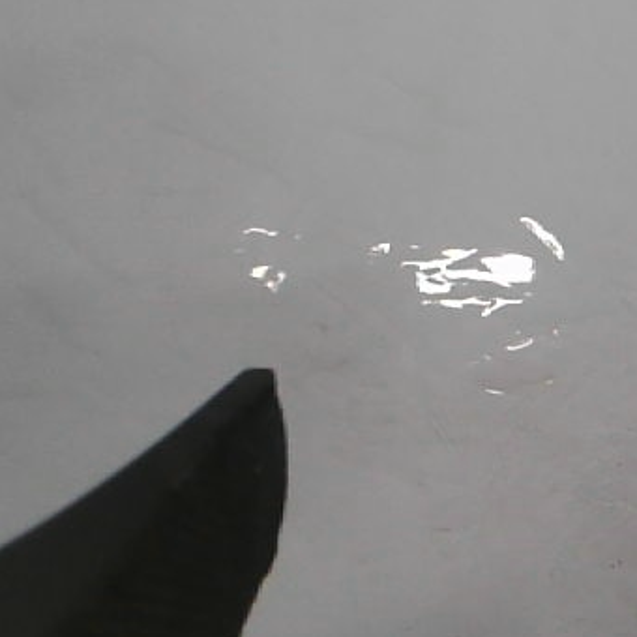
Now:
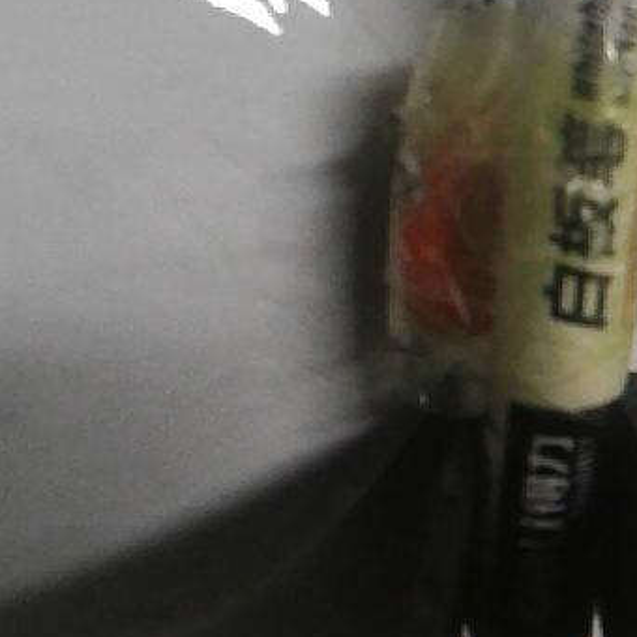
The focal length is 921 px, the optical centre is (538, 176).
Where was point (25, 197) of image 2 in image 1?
[545, 301]
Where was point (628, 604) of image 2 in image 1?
on the gripper
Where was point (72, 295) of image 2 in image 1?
[558, 343]
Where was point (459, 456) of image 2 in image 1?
on the gripper
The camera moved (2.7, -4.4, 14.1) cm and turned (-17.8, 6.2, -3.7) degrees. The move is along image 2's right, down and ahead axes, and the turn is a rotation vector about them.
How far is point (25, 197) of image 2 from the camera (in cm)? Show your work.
In image 1: (545, 301)
Lens distortion: small
Corrected for the turn = (545, 301) rotated by (17.8, -6.2, 3.7) degrees = (445, 9)
Parallax in x = 445 − 25 = 420 px
Pixels from centre = 445 − 538 = -93 px
Depth = (focal length × move right − pixels from centre × move ahead) ÷ parallax = (921 × 2.7 − (-93) × 14.1) ÷ 420 = (2486.7 − (-1311.3)) ÷ 420 = 3798 ÷ 420 = 9.0 cm
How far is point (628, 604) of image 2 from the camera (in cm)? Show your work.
In image 1: it moves with the camera, so can't triangulate
Depth by eye ≈ 8.4 cm
